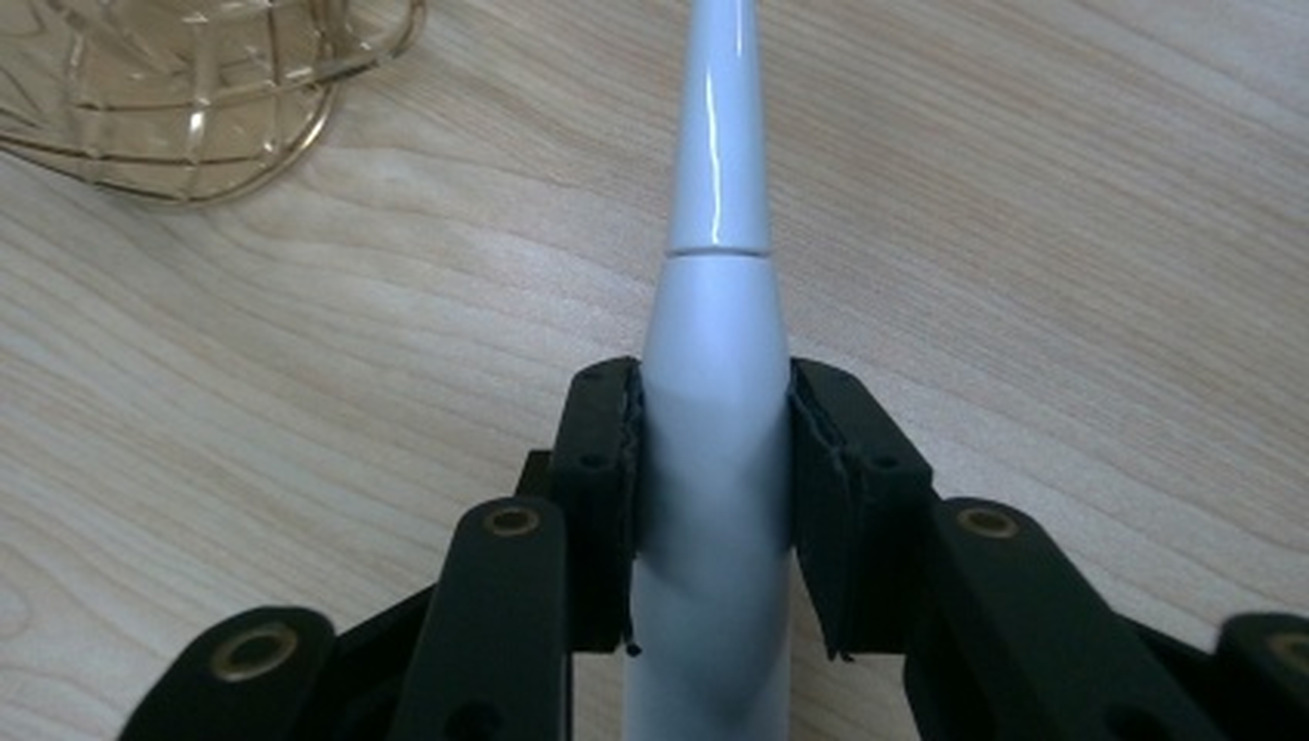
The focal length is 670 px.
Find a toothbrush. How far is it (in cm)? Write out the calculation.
Position in the image: (705, 686)
Endpoints: (643, 370), (788, 370)
Apparent size = 788 - 643 = 145 px
Actual size ≈ 2.0 cm
Depth = focal length · actual size / apparent size = 670 · 2.0 / 145 = 9.2 cm
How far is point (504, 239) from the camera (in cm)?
14.3
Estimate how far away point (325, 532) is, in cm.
13.6
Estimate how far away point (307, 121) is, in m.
0.147
